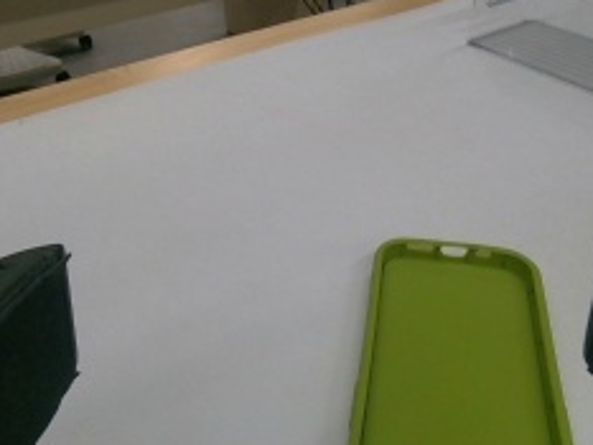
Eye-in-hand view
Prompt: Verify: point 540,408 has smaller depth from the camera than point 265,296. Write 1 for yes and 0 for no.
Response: 1

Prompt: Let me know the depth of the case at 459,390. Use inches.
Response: 8.8in

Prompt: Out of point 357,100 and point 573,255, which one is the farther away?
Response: point 357,100

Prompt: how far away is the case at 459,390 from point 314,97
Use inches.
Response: 10.6in

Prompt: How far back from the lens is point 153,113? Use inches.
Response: 16.3in

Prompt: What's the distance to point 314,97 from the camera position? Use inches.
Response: 16.9in

